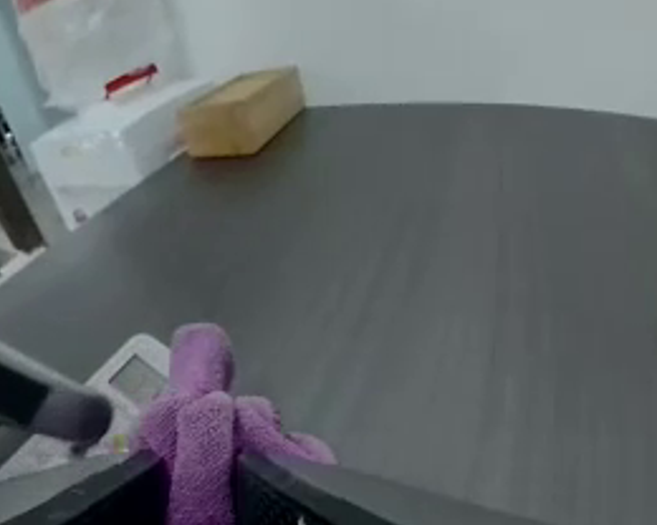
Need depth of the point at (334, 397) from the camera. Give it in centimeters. 20.4 cm
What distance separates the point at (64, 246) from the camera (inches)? 14.7 in
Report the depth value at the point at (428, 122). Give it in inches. 21.4 in
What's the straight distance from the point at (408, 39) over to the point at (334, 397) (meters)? 0.572 m
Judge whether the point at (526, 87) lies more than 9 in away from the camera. yes
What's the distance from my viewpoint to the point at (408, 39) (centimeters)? 57.3 cm
